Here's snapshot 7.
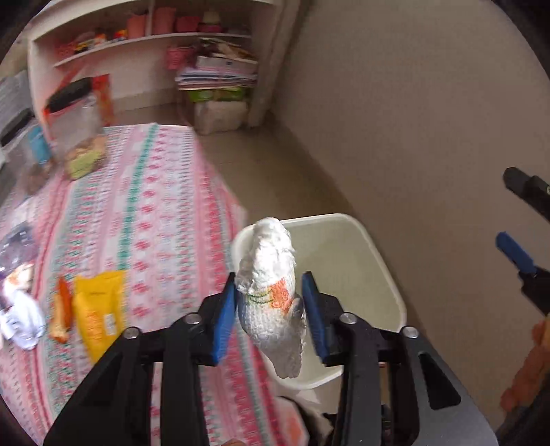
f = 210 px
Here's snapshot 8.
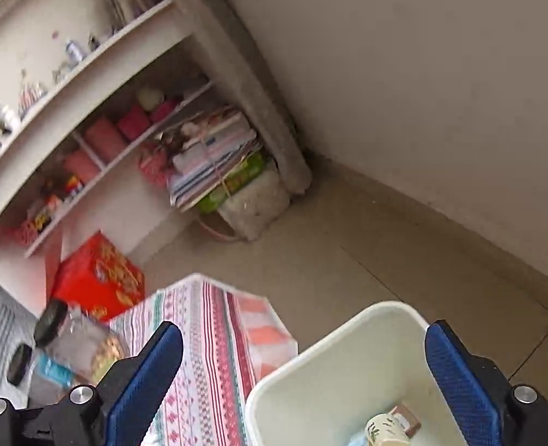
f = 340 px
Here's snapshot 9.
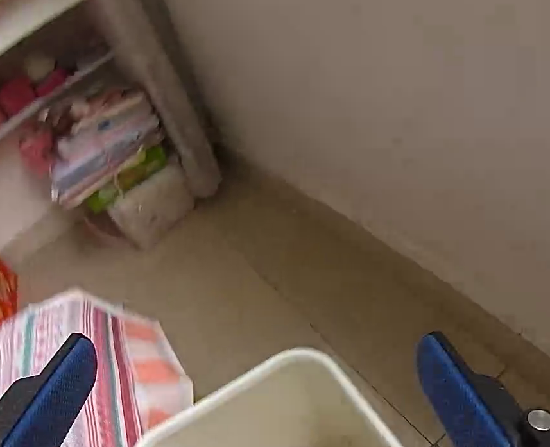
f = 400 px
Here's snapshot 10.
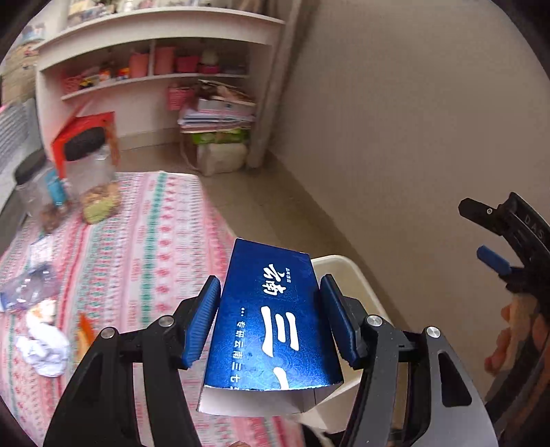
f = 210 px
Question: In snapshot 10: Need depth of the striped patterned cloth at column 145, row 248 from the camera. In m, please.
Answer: Roughly 0.307 metres from the viewpoint.

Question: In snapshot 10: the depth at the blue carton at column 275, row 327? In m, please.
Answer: Somewhere near 0.089 metres.

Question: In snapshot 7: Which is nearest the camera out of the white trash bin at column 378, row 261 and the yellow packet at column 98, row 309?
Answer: The yellow packet is nearer.

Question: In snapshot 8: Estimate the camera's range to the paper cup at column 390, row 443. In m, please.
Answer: The camera is 0.380 metres from the paper cup at column 390, row 443.

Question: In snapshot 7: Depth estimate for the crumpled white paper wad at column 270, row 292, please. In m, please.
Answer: It's 0.097 metres away.

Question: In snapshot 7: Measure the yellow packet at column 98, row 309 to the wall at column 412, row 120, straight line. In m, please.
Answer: Roughly 0.686 metres.

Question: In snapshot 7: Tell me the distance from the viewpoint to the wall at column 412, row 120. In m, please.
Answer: Looks like 0.385 metres.

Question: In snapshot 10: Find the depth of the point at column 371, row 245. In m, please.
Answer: About 0.603 metres from the camera.

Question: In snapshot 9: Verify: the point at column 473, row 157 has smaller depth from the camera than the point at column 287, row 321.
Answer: Yes.

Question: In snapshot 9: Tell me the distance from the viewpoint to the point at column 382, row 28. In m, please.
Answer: Approximately 0.370 metres.

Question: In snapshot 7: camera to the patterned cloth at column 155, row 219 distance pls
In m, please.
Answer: I'd say 0.258 metres.

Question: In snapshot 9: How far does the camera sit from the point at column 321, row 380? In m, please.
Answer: That's 0.343 metres.

